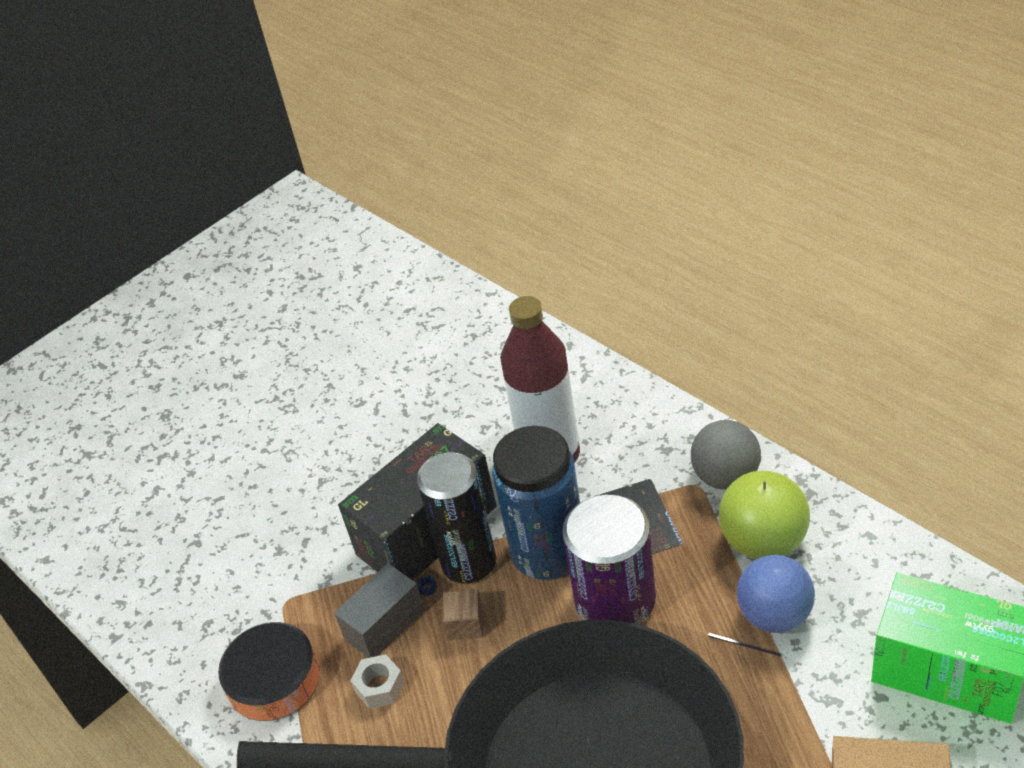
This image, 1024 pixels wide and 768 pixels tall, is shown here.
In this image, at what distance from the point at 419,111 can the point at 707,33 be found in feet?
2.178

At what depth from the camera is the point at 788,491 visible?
1194 mm

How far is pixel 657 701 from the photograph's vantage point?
3.744ft

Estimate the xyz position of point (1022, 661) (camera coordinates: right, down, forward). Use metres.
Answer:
(0.398, 0.216, 1.048)

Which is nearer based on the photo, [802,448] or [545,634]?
[545,634]

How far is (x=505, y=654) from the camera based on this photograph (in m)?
1.147

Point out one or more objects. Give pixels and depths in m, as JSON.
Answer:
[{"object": "block", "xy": [379, 611], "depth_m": 1.196}, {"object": "jar", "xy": [535, 498], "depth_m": 1.157}]

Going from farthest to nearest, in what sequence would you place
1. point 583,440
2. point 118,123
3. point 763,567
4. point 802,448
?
point 802,448, point 118,123, point 583,440, point 763,567

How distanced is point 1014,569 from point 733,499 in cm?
90.2

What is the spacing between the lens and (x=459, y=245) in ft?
8.484

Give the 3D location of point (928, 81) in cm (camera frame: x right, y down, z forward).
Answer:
(85.2, -61.9, 275.2)

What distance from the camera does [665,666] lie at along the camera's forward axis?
114.2cm

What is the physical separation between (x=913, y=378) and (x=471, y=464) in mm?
1231

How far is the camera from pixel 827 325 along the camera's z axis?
2307 mm

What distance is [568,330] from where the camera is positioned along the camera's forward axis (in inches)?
58.13

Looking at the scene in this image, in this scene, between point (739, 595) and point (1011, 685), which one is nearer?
point (1011, 685)

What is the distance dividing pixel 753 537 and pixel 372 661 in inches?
13.92

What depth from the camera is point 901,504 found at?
202.6cm
